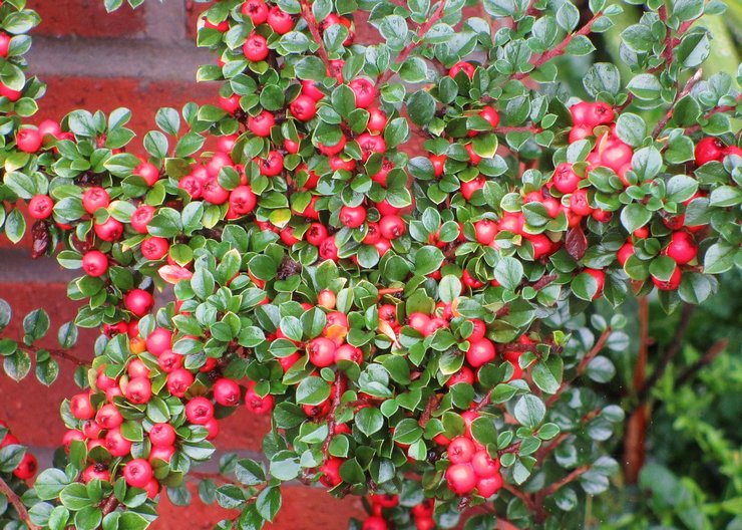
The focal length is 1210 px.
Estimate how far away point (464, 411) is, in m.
0.38
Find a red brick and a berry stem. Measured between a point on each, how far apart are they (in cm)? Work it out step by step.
Red brick: pixel (118, 97), depth ≈ 48.3 cm
Berry stem: pixel (558, 48), depth ≈ 39.2 cm
Difference in the image plane ≈ 16.1 cm
Depth difference = 48.3 − 39.2 = 9.1 cm
Distance = √(difference in the image plane² + depth difference²) = √(16.1² + 9.1²) = 18.5 cm
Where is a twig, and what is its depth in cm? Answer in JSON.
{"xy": [668, 353], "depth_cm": 61.5}
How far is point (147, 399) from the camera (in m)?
0.38
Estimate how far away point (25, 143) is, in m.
0.40
